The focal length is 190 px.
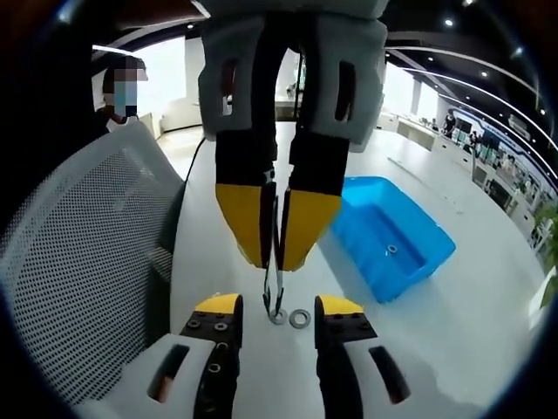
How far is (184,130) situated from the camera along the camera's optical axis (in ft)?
12.506

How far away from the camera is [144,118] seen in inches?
105.52

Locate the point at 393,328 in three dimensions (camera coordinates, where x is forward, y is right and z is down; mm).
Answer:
(129, 111, 112)

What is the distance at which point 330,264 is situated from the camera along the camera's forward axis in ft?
0.638

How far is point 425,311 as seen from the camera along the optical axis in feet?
0.450

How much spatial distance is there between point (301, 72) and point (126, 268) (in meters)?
2.137

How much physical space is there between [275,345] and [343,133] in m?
0.155

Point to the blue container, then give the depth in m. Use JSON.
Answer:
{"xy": [410, 263], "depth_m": 0.191}

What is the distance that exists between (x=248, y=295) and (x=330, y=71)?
179 mm

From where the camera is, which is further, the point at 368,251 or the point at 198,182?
the point at 198,182

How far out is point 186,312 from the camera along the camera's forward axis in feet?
0.456

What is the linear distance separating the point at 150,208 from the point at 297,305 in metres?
0.228

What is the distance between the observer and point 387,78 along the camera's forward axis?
10.364 ft

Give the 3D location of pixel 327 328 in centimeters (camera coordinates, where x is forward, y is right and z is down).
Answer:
(6.8, 2.1, 5.0)

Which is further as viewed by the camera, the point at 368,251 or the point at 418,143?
the point at 418,143

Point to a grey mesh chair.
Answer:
(79,253)

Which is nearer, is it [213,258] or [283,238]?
[283,238]

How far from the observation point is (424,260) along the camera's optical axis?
188mm

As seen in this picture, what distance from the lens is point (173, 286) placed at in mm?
158
